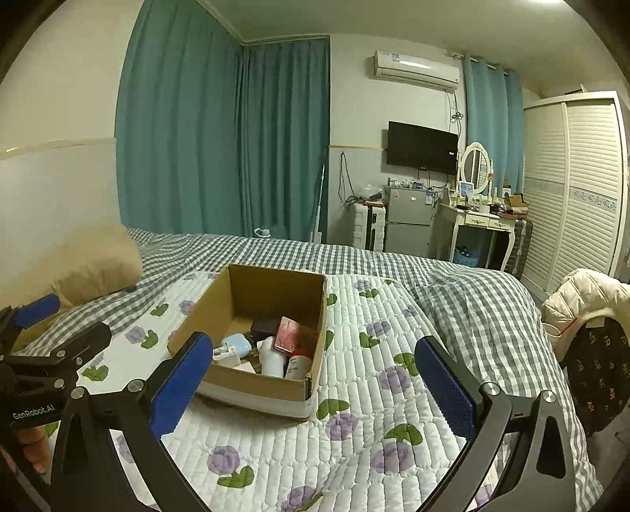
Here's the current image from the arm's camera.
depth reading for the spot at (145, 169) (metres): 1.04
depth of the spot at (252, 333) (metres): 0.39
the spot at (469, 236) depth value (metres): 2.13
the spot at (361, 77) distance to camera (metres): 1.86
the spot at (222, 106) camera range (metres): 1.74
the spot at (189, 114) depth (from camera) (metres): 1.31
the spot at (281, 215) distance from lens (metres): 2.51
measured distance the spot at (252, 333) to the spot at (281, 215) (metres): 2.22
